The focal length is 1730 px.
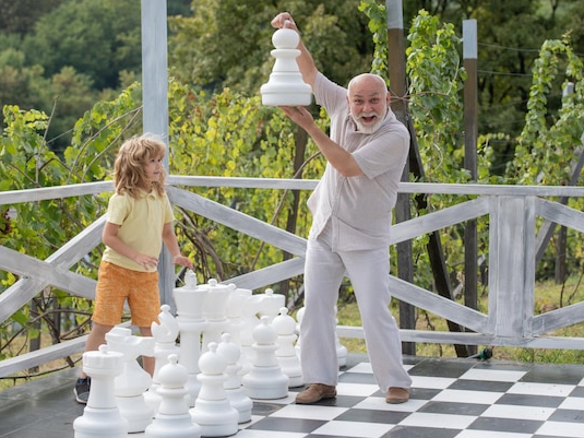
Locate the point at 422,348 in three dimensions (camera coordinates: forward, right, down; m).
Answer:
(13.57, 1.03, 1.02)

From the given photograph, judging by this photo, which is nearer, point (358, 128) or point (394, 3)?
point (358, 128)

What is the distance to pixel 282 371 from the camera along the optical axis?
7.98 m

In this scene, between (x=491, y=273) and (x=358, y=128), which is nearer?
(x=358, y=128)

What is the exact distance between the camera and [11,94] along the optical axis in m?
76.5

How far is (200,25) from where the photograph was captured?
117ft

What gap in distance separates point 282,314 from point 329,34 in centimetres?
2177

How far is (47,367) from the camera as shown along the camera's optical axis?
1604 centimetres

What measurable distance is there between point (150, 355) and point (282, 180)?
7.87 ft

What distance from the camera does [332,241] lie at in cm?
745

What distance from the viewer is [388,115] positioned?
7.42 metres

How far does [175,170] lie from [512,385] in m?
4.60

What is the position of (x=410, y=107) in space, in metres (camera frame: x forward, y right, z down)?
(10.20, 0.70, -0.66)

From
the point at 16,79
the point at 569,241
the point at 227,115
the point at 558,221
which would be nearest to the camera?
the point at 558,221

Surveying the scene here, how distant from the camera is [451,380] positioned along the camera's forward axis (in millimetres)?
8209

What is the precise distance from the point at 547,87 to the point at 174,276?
5.55 metres

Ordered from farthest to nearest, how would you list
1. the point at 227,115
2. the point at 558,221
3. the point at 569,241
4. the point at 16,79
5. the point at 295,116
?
the point at 16,79 > the point at 569,241 > the point at 227,115 > the point at 558,221 > the point at 295,116

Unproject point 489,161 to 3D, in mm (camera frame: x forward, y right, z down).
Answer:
(15203, 1735, -508)

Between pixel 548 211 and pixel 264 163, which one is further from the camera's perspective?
pixel 264 163

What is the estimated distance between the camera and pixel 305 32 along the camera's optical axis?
97.0 ft

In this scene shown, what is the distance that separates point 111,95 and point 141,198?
72.8 meters

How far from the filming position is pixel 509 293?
8.66 m

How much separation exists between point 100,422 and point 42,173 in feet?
11.4
